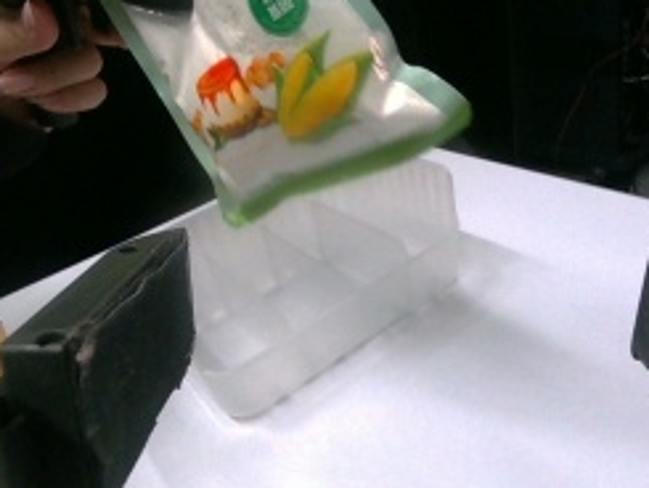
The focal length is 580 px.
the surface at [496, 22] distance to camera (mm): 1547
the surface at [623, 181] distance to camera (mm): 1739
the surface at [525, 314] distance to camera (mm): 418
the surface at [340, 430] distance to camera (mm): 366
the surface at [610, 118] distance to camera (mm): 1598
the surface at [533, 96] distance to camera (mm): 1615
